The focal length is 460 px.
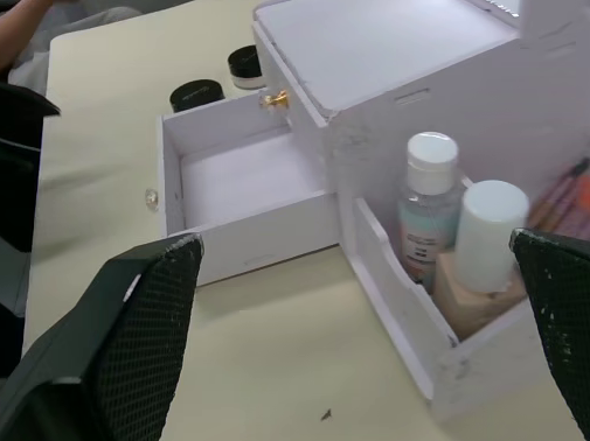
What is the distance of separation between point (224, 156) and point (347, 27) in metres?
0.16

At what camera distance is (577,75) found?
0.869 ft

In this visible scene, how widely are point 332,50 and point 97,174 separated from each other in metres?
0.27

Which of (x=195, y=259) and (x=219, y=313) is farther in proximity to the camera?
(x=219, y=313)

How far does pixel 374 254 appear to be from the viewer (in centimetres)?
25.4

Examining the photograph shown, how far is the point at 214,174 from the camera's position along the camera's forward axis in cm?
38.3

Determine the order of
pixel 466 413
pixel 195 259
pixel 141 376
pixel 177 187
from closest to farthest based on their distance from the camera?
pixel 141 376 < pixel 195 259 < pixel 466 413 < pixel 177 187

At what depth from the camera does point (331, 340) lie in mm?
275

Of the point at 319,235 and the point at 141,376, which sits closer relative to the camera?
the point at 141,376

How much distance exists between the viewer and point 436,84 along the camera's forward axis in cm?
23.3

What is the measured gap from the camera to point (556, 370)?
8.5cm

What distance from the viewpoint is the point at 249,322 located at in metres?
0.29

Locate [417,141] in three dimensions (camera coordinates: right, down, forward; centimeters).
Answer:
(5.7, -3.7, 21.0)

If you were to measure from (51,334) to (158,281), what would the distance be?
0.02 meters

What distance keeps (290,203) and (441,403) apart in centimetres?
13.7

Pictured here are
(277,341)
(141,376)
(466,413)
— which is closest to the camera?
(141,376)

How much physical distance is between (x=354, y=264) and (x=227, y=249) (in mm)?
82

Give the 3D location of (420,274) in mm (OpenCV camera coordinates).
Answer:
(67, 29, 245)

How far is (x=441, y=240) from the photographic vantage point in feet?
0.73

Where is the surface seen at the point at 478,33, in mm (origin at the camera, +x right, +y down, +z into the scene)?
(103, -106, 252)

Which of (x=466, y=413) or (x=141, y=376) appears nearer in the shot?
(x=141, y=376)

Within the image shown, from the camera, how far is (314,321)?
0.29 m

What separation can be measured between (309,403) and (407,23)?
23.2 cm
